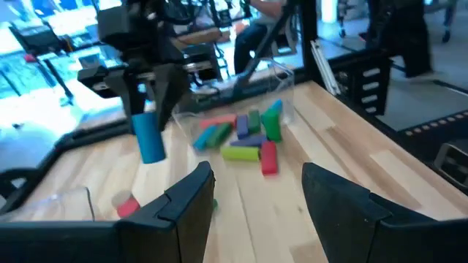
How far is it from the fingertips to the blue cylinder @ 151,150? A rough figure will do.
21 centimetres

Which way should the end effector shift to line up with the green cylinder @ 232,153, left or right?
Left

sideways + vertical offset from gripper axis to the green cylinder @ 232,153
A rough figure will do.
Left: 2 centimetres, down: 13 centimetres

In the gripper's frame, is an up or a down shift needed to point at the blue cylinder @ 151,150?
Down

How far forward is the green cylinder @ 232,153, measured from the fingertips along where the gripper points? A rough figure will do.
31 centimetres

